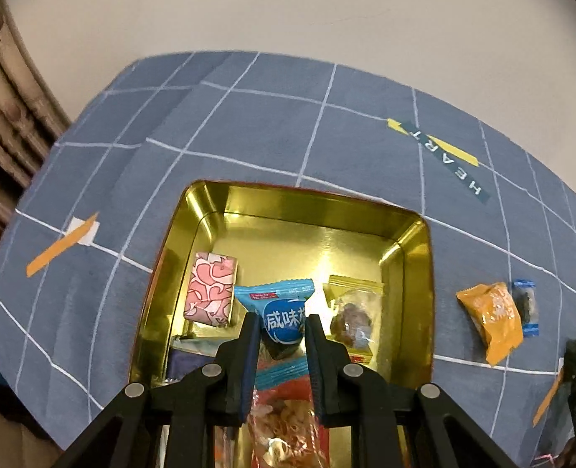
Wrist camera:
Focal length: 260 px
Estimate depth: the dark blue packet @ column 186, row 360. Round it.
Answer:
Looks like 15 cm.
Which of the surface at column 237, row 239 and the surface at column 68, row 174 is at the front, depth-wise?
Answer:
The surface at column 237, row 239 is nearer the lens.
From the camera's point of view, which is nearer: the pink patterned packet @ column 211, row 288 or the blue checked cloth @ column 267, row 130?
Answer:
That's the pink patterned packet.
Distance from camera: which is greater, the orange packet @ column 491, row 318 or the blue snack packet @ column 282, row 320?
Answer:
The orange packet is further.
How much distance separates the camera from the gold tin @ column 409, row 239? Round it.
Answer:
It's about 19 cm away.
Measure the dark blue packet @ column 186, row 360 to the blue checked cloth @ column 267, row 130, straight line. Round it.
Answer:
~24 cm
What's the additional depth of the surface at column 480, row 365 compared with the surface at column 420, row 369? Round it.
Answer:
Roughly 3 cm farther from the camera.
Any idea how far the gold tin @ column 409, row 239 is from the orange packet @ column 491, row 318? Round it.
Answer:
About 11 cm, straight-line.
